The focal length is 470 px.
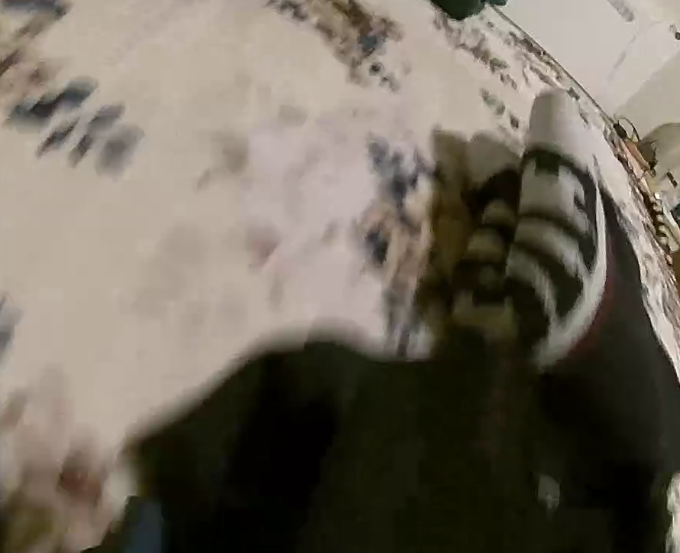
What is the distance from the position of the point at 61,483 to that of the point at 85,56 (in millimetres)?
250

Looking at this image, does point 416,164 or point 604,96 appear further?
point 604,96

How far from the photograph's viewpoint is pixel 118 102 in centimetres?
23.9

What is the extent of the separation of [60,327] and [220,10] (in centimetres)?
30.7

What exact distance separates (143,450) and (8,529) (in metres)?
0.063

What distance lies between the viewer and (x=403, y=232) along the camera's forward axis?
0.308 metres

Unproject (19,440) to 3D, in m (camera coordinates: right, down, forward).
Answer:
(-0.117, 0.055, 0.135)

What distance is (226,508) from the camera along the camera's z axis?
0.517 feet

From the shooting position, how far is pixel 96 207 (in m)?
0.200

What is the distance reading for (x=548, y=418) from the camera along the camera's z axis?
28.2 cm

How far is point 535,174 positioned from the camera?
0.983 ft

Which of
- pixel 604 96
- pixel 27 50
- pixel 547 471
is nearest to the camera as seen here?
pixel 27 50

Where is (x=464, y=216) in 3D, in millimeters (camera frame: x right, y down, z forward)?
(99, -50, 364)

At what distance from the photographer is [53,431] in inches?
5.66

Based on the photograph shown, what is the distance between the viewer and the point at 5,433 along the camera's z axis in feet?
0.437

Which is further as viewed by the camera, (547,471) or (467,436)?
(547,471)

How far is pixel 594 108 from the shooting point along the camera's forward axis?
1.161 metres

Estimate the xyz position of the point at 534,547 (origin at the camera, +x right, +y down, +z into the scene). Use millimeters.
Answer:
(127, 157, 237)

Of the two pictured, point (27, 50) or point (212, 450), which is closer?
point (212, 450)

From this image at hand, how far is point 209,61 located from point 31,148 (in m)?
0.147

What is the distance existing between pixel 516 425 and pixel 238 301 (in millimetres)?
178

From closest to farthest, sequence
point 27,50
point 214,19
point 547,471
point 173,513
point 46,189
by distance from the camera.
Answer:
point 173,513 < point 46,189 < point 27,50 < point 547,471 < point 214,19

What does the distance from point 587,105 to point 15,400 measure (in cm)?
137.3
